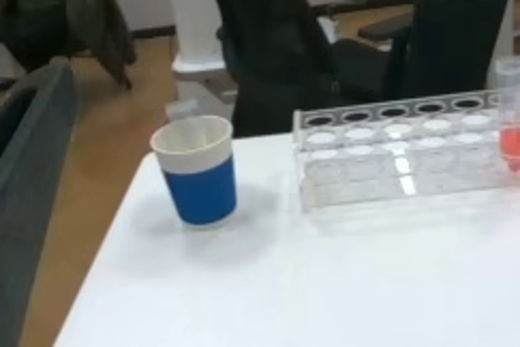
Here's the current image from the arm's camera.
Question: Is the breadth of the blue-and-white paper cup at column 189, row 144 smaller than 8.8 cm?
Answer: Yep

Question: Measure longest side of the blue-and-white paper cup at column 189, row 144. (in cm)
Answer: 10.2 cm

